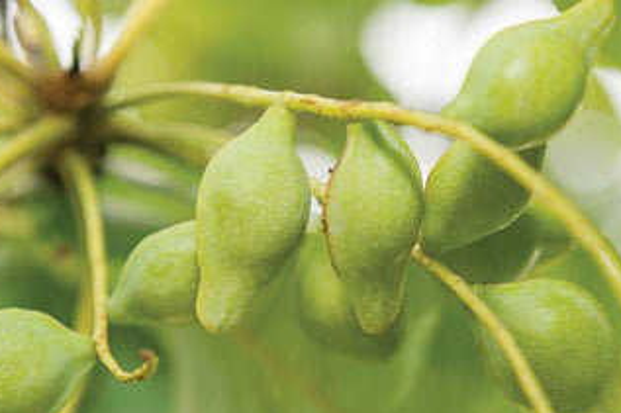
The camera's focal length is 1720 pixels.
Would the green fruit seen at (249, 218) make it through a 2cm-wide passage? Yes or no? Yes
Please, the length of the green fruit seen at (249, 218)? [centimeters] Approx. 1.9cm
